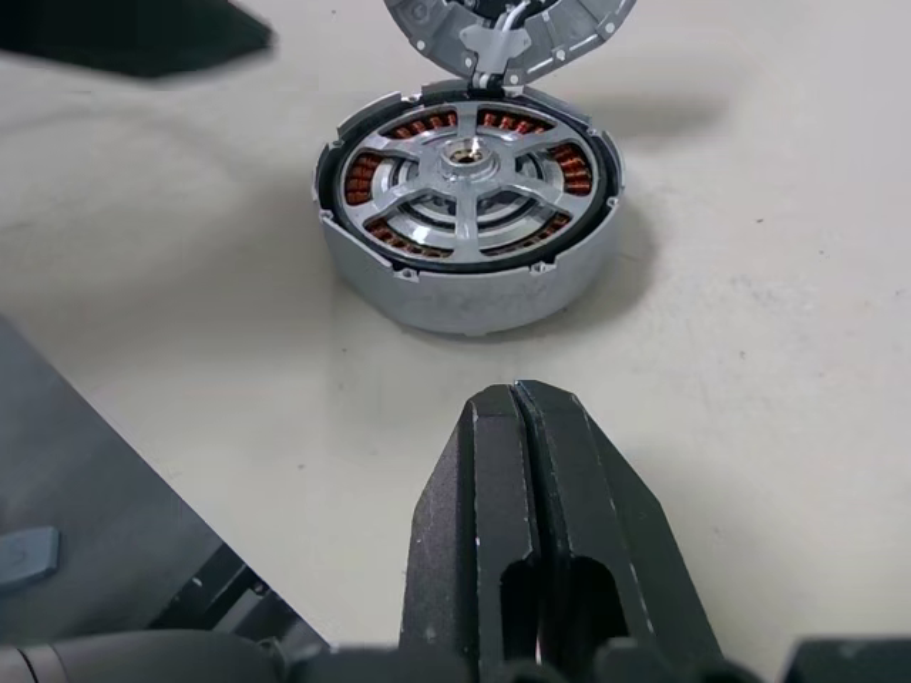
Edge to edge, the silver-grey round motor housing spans nine centimetres.
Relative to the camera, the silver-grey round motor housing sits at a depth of seventeen centimetres.
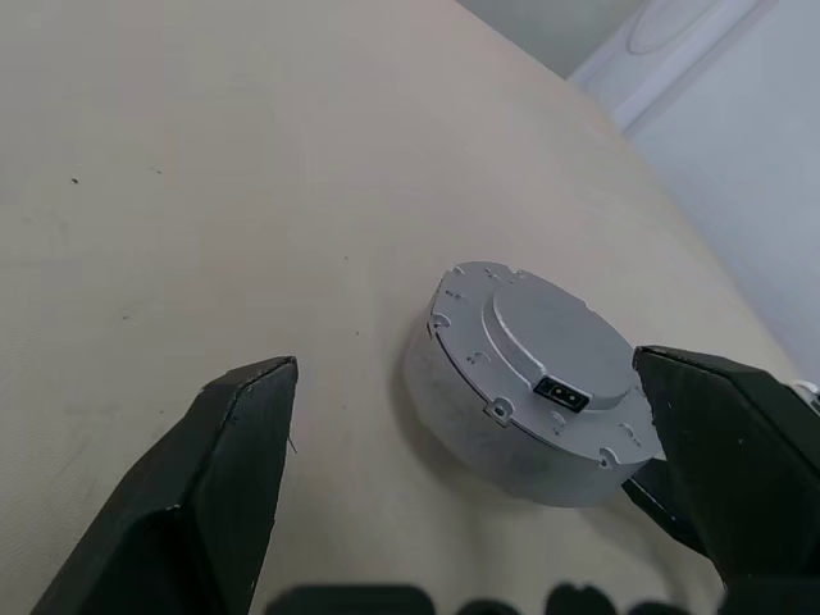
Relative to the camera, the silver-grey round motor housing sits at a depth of thirteen centimetres.
